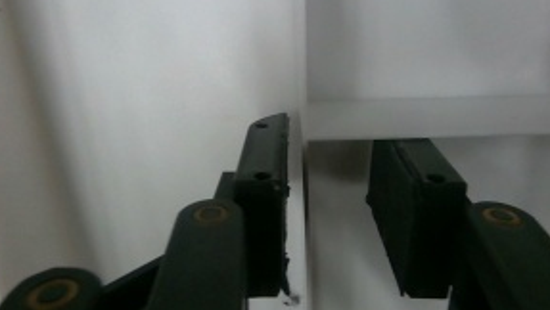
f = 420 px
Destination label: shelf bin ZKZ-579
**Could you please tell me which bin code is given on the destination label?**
ZKZ-579

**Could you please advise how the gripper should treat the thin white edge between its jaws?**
Close the jaws slowly and squeeze gently so the edge isn't scratched or bent.

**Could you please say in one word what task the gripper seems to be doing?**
Grasping

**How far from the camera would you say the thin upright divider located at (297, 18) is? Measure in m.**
0.100 meters

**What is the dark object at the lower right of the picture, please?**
A black gripper finger

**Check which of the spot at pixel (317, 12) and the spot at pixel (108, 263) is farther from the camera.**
the spot at pixel (108, 263)

